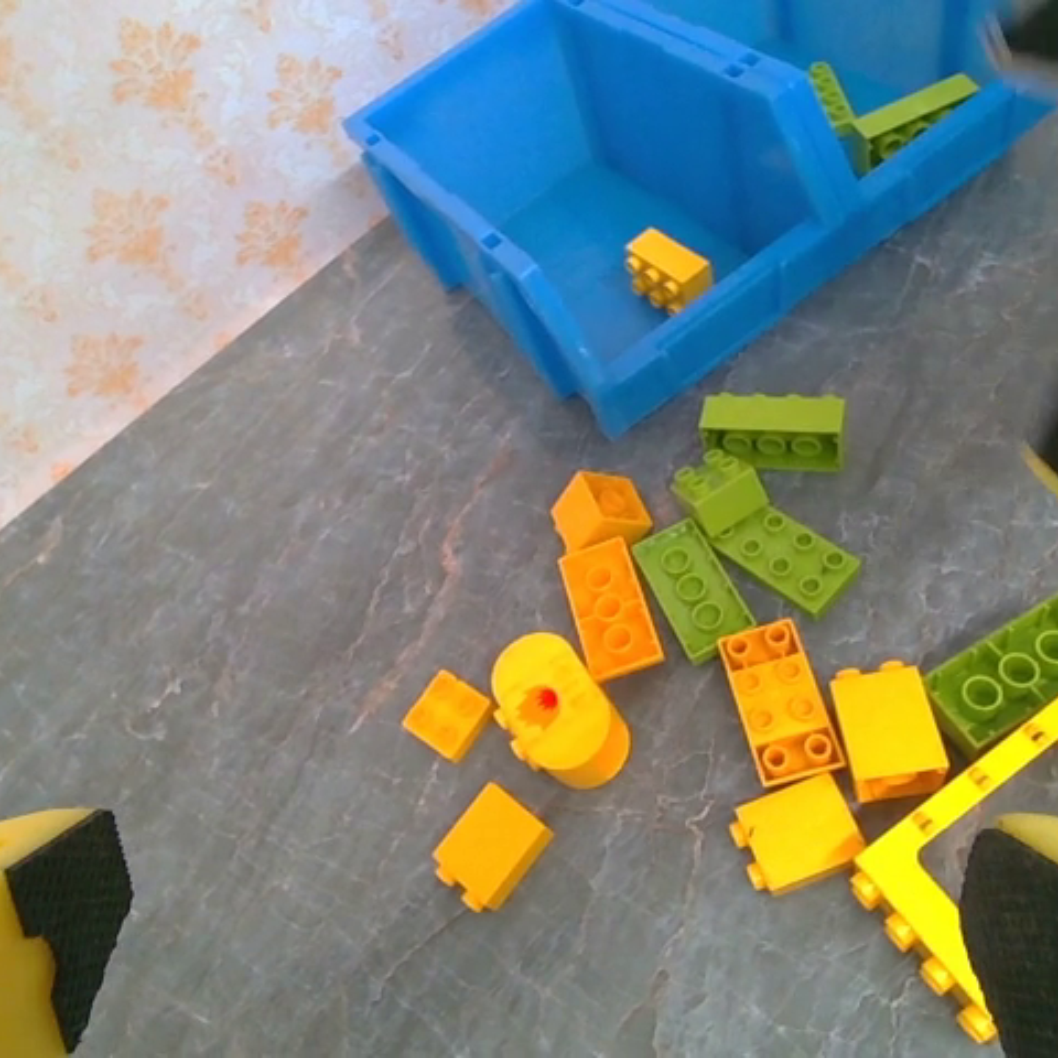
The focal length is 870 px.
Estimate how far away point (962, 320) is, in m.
0.429
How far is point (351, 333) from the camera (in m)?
0.573
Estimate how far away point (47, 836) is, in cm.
8.1
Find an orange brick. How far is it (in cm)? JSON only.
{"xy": [900, 759], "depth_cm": 30.4}
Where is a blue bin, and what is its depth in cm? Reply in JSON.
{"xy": [585, 122], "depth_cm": 56.1}
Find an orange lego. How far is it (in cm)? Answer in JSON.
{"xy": [616, 627], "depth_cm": 37.6}
